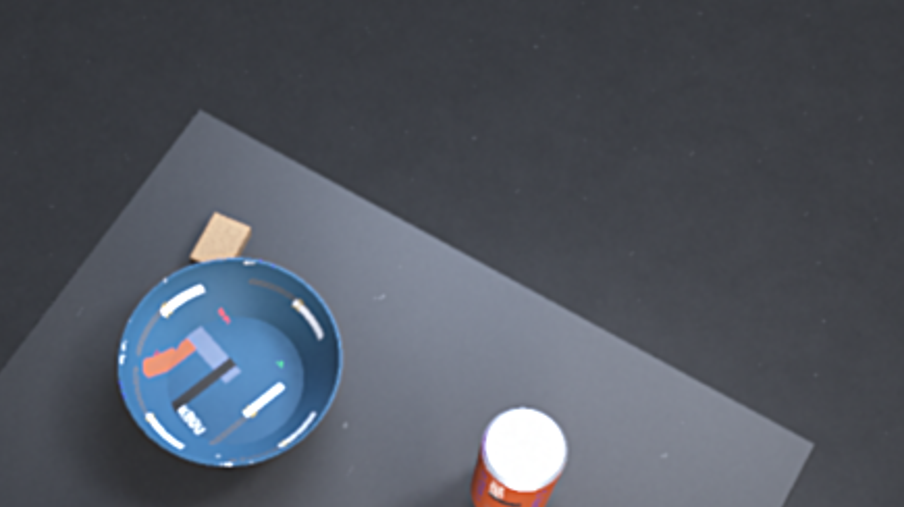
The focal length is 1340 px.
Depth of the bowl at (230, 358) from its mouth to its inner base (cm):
4.9cm
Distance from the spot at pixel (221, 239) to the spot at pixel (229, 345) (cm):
10.1cm
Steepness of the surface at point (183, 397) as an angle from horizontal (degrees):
0 deg
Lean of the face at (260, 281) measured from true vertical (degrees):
31 deg
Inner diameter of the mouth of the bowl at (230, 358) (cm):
18.5cm
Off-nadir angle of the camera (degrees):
26 deg
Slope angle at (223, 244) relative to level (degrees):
1 deg
